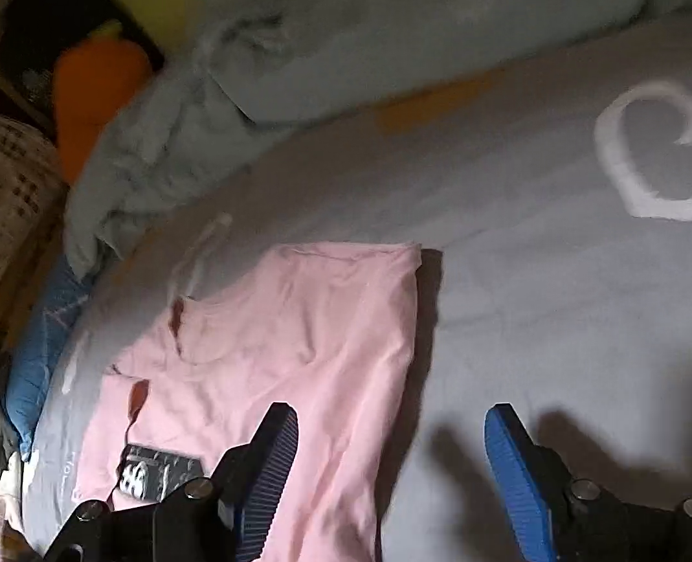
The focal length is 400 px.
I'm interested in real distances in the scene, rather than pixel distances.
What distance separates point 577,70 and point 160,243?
0.622 metres

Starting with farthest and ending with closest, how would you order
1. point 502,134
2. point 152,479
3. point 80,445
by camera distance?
point 80,445, point 152,479, point 502,134

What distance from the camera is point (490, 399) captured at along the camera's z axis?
15.0 cm

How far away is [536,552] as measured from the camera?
0.198 feet

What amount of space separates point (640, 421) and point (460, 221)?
0.145m

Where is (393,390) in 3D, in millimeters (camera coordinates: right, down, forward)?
(20, 48, 169)

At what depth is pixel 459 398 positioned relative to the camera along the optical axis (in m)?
0.160

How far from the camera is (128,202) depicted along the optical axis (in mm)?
705

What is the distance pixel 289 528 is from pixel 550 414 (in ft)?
0.441

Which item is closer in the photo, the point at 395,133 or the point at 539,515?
the point at 539,515

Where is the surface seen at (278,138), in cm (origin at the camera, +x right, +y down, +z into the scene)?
(-8.9, -18.1, 47.8)

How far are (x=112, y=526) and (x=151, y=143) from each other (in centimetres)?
74.2

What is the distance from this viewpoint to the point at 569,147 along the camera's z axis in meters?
0.193

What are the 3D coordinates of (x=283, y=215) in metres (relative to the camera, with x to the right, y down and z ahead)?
(-0.060, -0.061, 0.370)

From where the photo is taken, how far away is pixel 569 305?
0.487ft

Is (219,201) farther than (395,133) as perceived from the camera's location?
Yes

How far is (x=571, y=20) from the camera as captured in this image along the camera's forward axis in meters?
0.232

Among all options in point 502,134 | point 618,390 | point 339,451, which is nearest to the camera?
point 618,390

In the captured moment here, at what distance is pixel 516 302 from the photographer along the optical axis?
167 millimetres

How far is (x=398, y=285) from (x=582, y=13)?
0.896ft

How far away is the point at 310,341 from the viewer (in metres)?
0.231

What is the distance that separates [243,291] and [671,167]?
31.3 centimetres

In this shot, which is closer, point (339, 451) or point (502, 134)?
point (339, 451)
